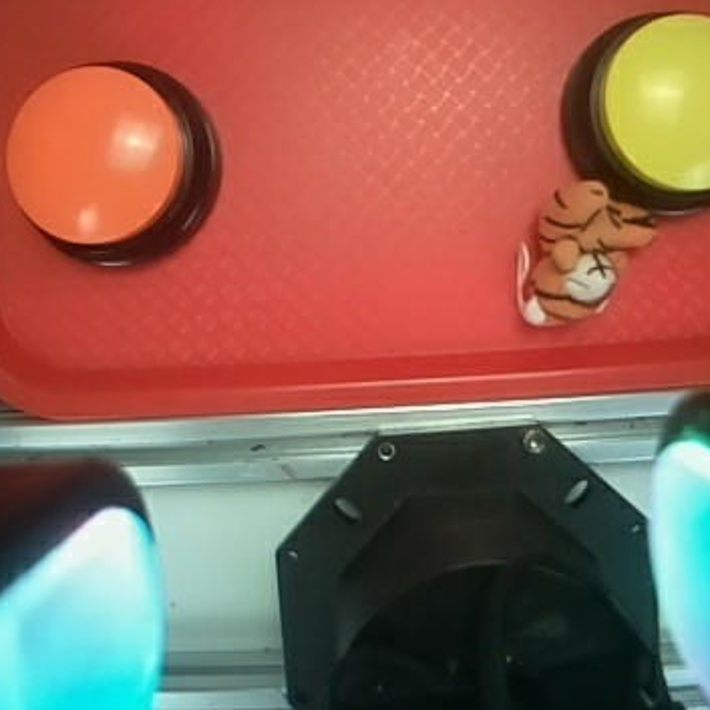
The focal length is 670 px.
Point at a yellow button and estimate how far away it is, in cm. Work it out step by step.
Pixel: (686, 91)
Edge pixels: (686, 15), (686, 190)
Size in pixels = 190 - 15 = 175 px
Real size ≈ 7.1 cm
Depth = focal length × real size / size in pixels = 670 × 7.1 / 175 = 27.2 cm
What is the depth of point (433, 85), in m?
0.293
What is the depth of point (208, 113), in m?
0.288
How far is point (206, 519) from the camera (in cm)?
28.9
